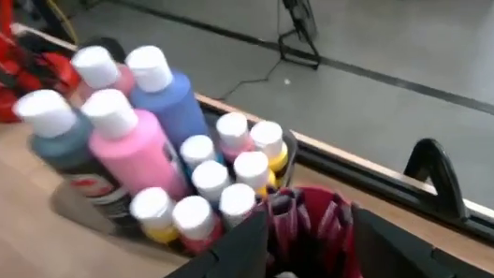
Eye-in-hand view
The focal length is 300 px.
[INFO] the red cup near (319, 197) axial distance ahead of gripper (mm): 83
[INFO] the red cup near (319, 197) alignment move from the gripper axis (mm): right by 10, then down by 32
